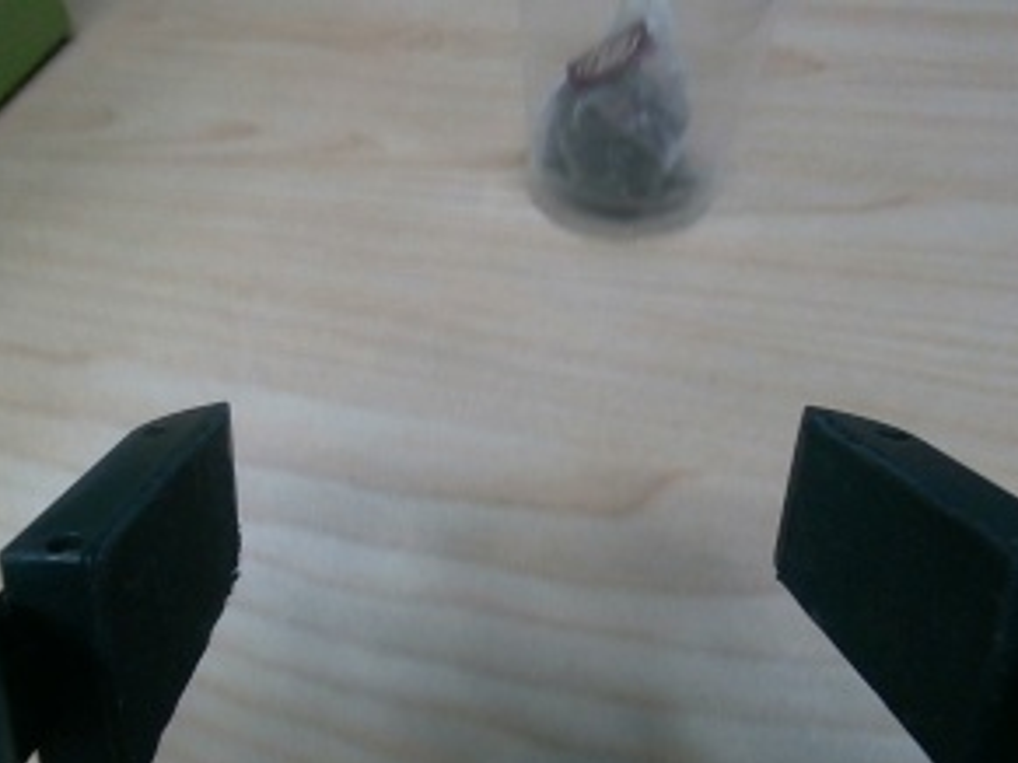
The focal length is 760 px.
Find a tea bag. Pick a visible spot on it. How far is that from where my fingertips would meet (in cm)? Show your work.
Where the fingertips would meet: at (492, 463), depth ≈ 11.2 cm
Tea bag: at (617, 166), depth ≈ 17.8 cm
Forward = object depth - fingertip depth = 17.8 - 11.2 = 6.6 cm
Right of the fingertips ≈ 3.5 cm
Down from the fingertips ≈ -6.6 cm
Distance = √(forward² + right² + down²) = √(6.6² + 3.5² + (-6.6)²) = 10.0 cm
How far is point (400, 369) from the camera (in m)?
0.169
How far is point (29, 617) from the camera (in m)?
0.063
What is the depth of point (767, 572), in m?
0.136
